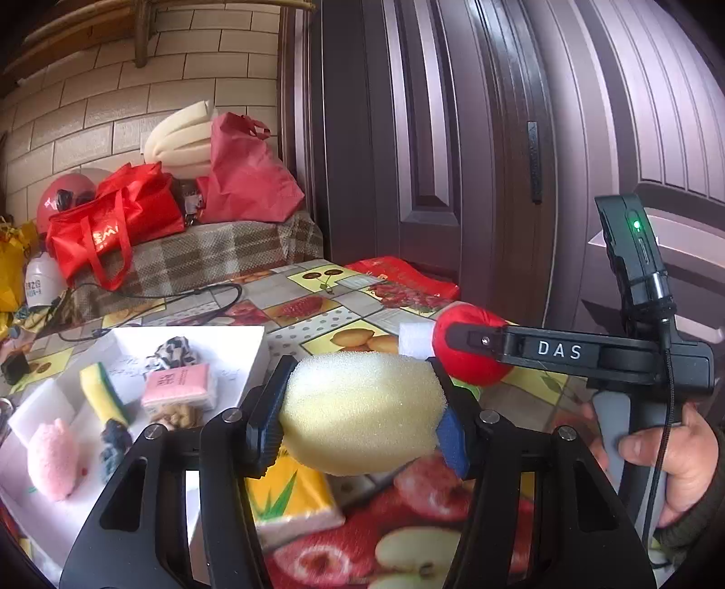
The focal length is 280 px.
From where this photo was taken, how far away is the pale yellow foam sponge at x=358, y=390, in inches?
About 3.2 in.
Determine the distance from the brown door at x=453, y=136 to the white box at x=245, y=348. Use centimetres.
About 65.8 cm.
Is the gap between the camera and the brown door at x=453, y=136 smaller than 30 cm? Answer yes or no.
No.
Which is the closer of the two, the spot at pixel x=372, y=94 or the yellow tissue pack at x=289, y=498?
The yellow tissue pack at x=289, y=498.
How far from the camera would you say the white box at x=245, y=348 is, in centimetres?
About 28.7 cm.
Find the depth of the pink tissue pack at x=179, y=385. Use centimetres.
About 20.4 cm.
